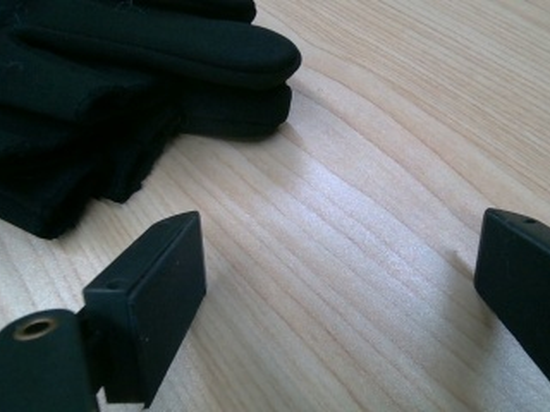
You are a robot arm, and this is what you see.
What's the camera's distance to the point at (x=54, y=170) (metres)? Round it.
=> Roughly 0.11 metres.
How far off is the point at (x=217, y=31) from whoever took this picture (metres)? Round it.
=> About 0.11 metres.
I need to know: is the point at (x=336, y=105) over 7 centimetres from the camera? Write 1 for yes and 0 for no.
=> 1
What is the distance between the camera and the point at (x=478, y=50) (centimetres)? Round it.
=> About 14 centimetres.
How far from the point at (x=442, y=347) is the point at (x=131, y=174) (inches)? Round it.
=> 4 inches or so.
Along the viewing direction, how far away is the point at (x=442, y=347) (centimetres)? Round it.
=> Approximately 9 centimetres.
